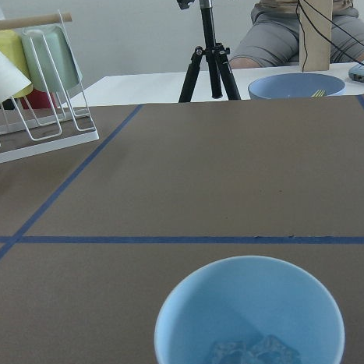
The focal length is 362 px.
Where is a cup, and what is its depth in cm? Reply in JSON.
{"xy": [249, 322], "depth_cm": 19.3}
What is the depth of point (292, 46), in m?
1.477
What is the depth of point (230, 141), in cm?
51.4
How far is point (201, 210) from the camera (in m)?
0.371
